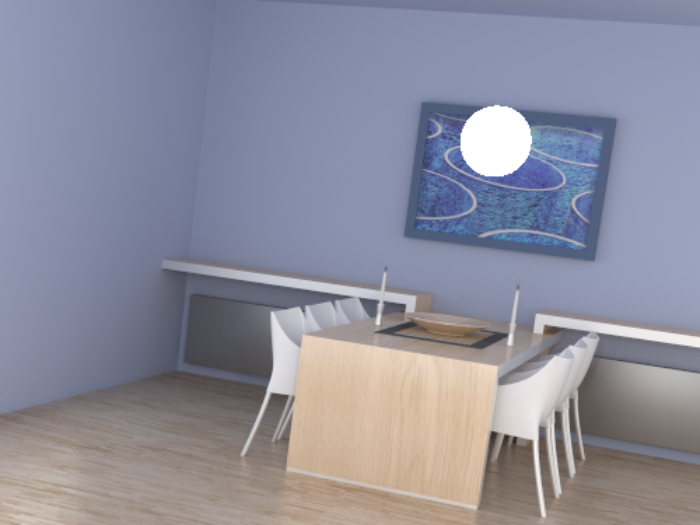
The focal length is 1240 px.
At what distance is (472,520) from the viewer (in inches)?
232

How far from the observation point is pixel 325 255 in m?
8.76

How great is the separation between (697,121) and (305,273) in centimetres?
273

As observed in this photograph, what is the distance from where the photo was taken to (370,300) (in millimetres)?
8675

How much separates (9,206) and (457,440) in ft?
8.88

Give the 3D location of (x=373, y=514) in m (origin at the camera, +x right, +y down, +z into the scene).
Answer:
(0.11, 1.17, 5.75)

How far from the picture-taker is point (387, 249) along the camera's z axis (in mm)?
8637

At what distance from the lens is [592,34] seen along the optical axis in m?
8.22

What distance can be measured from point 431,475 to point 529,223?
259 cm

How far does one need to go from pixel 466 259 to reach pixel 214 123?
2.07 m

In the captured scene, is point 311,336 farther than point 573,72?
No

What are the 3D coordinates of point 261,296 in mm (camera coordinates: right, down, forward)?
(-638, 241, 8912)

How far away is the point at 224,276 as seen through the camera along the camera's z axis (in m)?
8.49

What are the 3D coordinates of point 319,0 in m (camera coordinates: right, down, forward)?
(-0.21, -1.76, 8.57)

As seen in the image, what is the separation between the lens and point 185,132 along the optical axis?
8721 mm

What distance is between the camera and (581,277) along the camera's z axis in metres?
8.26

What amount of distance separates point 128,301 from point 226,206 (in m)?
1.18

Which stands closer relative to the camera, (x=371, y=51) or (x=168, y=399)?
(x=168, y=399)

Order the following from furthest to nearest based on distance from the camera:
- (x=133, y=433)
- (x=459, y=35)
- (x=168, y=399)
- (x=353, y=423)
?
(x=459, y=35), (x=168, y=399), (x=133, y=433), (x=353, y=423)

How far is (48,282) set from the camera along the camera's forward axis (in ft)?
23.5

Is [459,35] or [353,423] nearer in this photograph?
[353,423]

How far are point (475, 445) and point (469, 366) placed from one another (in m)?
0.39

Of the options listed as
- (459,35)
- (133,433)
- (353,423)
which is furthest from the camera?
(459,35)
